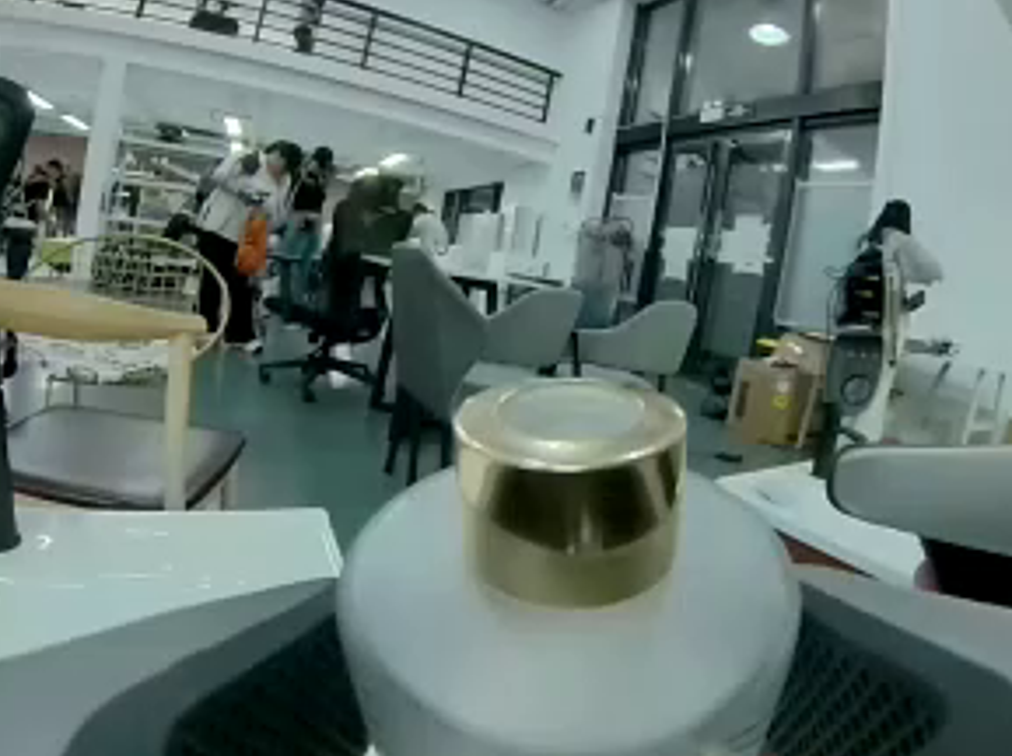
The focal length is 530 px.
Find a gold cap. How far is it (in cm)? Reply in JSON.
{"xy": [569, 474], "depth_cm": 5.4}
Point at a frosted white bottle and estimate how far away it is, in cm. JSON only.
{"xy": [569, 628], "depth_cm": 5.6}
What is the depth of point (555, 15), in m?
6.634
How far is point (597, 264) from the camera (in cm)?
558.0
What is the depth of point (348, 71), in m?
5.134
